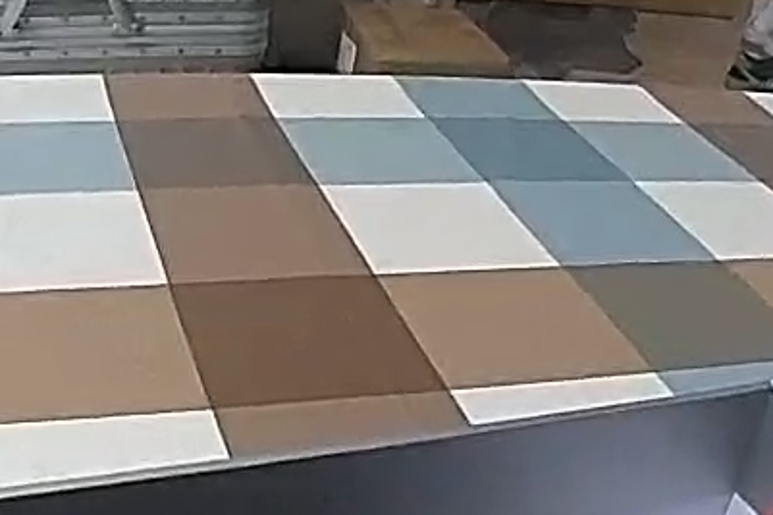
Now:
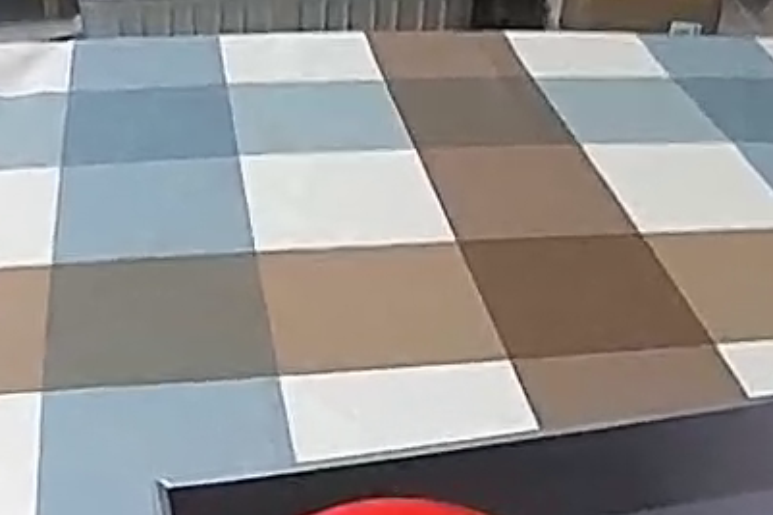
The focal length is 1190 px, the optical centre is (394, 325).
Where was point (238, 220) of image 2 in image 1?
out of view
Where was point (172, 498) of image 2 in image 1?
out of view
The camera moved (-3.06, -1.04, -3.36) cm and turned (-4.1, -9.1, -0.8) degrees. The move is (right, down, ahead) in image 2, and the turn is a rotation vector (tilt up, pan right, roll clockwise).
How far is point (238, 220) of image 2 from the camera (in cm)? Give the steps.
Same point in image 1: out of view, so can't triangulate
Estimated depth ≈ 38.1 cm
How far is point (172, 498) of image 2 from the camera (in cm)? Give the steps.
Same point in image 1: out of view, so can't triangulate
Estimated depth ≈ 18.9 cm
